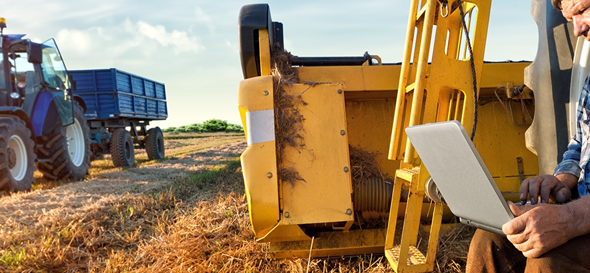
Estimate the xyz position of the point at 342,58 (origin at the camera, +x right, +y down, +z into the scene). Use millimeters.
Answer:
(342, -527, 3888)

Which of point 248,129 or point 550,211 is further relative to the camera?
point 248,129

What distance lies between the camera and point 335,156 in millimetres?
2934

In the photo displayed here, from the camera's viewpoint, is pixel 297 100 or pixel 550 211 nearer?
pixel 550 211

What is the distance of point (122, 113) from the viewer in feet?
47.3

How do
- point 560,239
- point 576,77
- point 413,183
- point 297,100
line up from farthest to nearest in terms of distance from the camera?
point 297,100, point 413,183, point 576,77, point 560,239

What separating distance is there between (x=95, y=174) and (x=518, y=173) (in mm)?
9193

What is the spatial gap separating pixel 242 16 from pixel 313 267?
1.50m

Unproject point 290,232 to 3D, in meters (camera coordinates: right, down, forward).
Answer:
(-0.01, 0.52, 3.01)

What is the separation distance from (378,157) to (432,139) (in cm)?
176

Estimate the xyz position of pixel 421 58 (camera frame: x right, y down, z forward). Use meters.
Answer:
(0.60, -0.36, 2.58)

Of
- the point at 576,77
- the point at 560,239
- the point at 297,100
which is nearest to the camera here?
the point at 560,239

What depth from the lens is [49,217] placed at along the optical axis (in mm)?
5500

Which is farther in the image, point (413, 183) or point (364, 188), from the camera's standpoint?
point (364, 188)

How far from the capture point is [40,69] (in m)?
9.58

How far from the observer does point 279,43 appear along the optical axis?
376cm

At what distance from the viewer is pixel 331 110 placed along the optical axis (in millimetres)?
3015

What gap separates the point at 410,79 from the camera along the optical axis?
285 cm

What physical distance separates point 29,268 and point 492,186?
3.53 m

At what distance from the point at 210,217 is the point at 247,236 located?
0.85 metres

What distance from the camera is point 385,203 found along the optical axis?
10.1 ft

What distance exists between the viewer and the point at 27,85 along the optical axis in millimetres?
9359

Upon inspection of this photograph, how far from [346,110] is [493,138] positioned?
91 centimetres
